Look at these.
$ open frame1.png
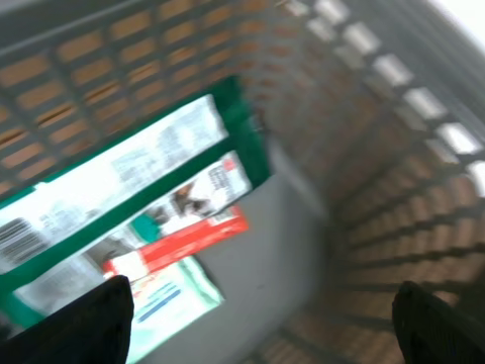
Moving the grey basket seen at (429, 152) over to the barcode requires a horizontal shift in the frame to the left.
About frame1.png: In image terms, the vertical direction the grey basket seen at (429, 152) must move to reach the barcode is down.
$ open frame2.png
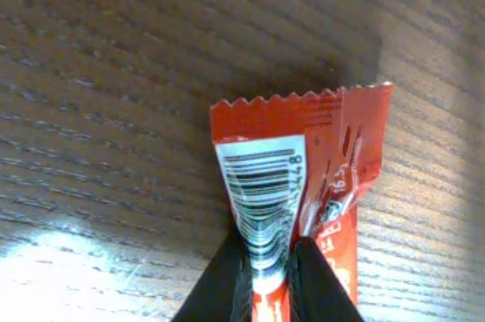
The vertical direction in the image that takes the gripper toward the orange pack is up.
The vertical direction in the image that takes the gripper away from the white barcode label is down.
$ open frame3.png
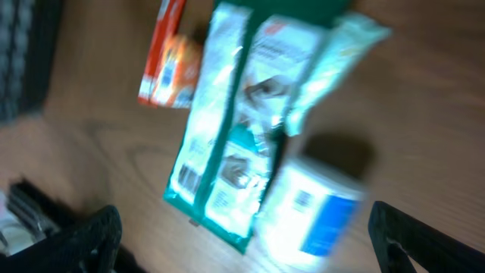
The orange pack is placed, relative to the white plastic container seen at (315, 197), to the left in this shot.
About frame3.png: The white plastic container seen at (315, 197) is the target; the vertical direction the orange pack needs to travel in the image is down.
